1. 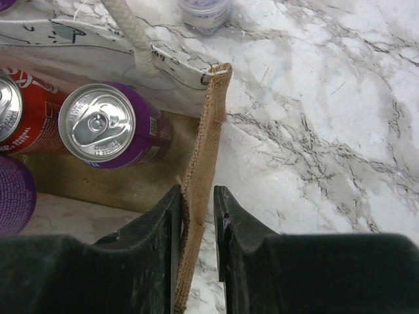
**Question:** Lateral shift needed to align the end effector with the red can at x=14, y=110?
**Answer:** left 128 millimetres

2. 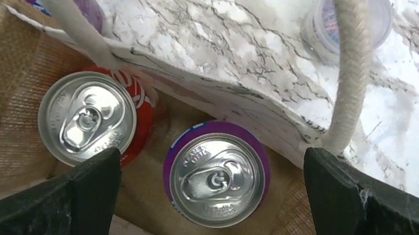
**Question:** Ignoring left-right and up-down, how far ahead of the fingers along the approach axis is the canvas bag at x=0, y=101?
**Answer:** 29 millimetres

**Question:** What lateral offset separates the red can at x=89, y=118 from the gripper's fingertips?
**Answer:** left 69 millimetres

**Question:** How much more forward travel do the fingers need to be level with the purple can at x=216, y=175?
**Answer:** 15 millimetres

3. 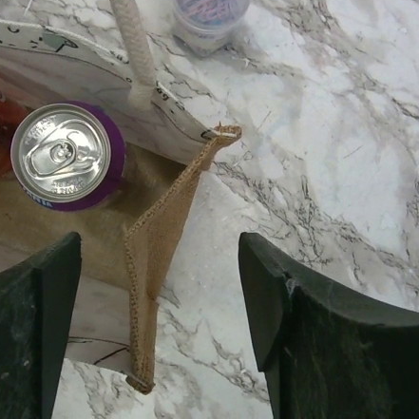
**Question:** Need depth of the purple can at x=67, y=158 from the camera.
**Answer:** 203 millimetres

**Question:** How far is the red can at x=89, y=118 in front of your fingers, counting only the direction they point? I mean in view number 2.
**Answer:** 37 millimetres

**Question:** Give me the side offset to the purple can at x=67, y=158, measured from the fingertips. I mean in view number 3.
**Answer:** left 52 millimetres

